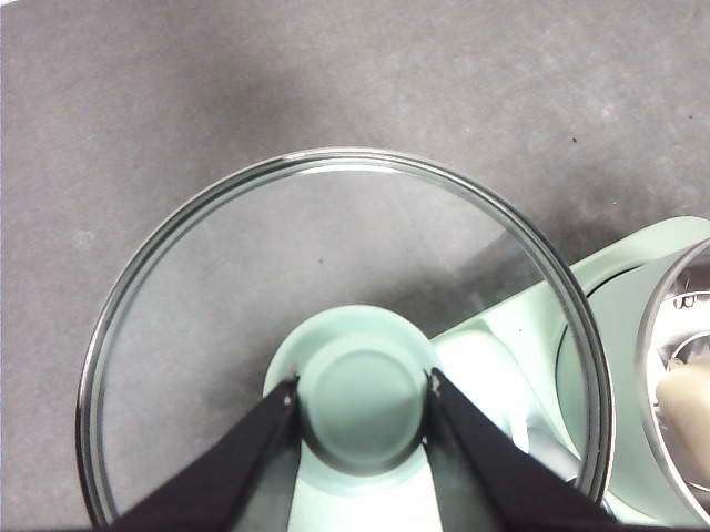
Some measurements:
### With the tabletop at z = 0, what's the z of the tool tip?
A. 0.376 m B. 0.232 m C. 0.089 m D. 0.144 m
B

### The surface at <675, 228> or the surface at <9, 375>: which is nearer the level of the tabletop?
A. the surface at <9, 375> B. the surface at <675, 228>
A

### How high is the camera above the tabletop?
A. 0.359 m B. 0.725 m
A

